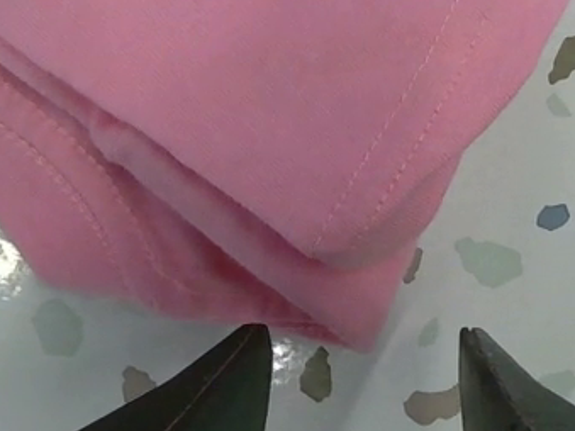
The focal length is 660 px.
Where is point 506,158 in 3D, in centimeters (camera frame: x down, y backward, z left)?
(-1.5, -16.7, -5.7)

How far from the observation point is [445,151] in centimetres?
12.3

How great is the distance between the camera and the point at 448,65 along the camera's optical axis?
0.124 meters

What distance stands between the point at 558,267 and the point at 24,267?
13.5 centimetres

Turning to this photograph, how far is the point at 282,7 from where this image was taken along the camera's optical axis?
12.8 cm

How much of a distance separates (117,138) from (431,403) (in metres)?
0.109

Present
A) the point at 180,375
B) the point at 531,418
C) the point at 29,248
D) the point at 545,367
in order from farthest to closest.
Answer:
the point at 545,367
the point at 29,248
the point at 180,375
the point at 531,418

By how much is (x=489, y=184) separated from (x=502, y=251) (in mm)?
20

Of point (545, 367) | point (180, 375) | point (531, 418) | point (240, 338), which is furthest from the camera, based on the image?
point (545, 367)

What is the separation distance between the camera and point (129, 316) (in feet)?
0.543

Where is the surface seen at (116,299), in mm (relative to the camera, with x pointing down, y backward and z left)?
(20, -164, 40)

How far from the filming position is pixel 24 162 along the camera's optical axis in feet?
0.503

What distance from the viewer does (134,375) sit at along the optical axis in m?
0.169

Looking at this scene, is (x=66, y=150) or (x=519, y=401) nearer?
(x=519, y=401)

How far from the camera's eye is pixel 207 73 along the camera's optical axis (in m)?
0.130

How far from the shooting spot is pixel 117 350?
16.7 cm

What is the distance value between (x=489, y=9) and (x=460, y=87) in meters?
0.017

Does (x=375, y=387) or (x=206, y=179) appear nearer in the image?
(x=206, y=179)

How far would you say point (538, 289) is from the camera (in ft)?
0.580

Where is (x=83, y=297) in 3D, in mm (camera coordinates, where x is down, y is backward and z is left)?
(19, -163, 47)

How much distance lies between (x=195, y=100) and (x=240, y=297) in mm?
51

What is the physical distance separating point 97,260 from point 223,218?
3.9 cm

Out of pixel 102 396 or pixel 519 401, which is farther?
pixel 102 396
